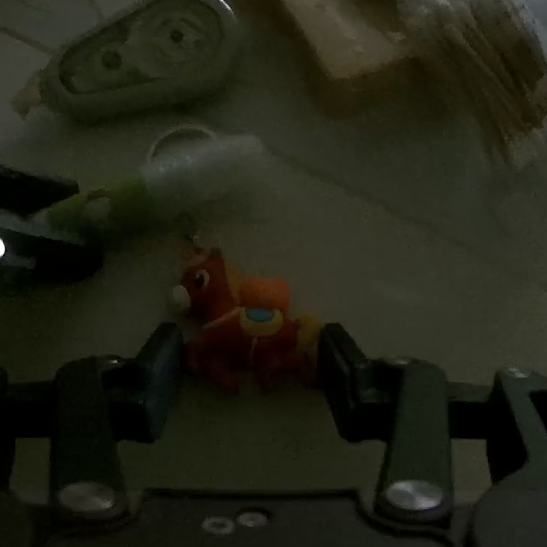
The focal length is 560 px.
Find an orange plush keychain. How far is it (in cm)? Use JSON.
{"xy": [246, 332], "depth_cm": 14.3}
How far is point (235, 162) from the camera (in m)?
0.19
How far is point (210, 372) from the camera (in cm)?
15.2
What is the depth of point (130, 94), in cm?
20.9
